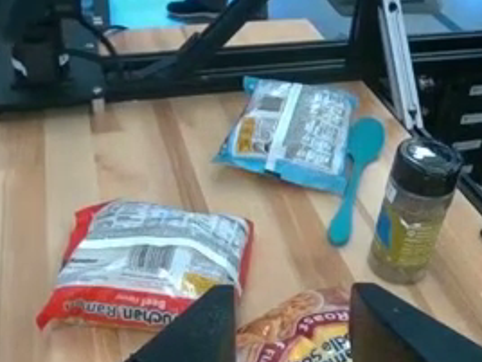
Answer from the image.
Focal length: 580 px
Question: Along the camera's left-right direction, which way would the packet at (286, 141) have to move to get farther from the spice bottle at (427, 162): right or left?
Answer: Left

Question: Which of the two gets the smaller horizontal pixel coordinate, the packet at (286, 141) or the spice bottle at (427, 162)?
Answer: The packet

